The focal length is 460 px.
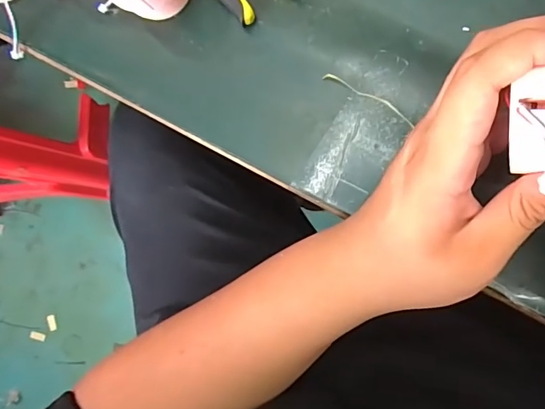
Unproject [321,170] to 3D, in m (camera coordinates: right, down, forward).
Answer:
(0.032, -0.022, 0.289)

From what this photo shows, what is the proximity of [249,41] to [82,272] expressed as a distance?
40.27 inches

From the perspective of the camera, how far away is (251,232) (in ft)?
1.626

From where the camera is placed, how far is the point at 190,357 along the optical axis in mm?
303

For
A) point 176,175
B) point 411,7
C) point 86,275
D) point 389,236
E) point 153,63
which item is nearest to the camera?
point 389,236

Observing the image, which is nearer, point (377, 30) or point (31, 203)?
point (377, 30)

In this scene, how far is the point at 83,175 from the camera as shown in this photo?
1004 mm

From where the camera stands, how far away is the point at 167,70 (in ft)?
1.015

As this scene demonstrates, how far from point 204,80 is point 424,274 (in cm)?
18.9

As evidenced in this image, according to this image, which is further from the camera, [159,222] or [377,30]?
[159,222]

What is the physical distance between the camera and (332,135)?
28.8 centimetres

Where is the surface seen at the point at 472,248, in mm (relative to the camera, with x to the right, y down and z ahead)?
(91, 20, 197)

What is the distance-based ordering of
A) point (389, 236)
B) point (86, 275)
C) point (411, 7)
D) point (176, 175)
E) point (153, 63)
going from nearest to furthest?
point (389, 236) < point (411, 7) < point (153, 63) < point (176, 175) < point (86, 275)

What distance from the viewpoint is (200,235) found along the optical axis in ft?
1.590

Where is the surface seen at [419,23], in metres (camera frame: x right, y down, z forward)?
(0.096, -0.118, 0.277)

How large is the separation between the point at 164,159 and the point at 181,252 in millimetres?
96

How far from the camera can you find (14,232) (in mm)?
1235

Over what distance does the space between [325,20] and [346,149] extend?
0.283 ft

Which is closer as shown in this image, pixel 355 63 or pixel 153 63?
pixel 355 63

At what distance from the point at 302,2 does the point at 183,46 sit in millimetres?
85

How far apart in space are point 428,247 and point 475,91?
0.237 feet

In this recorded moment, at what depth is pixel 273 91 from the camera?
0.295m

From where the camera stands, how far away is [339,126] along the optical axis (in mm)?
287
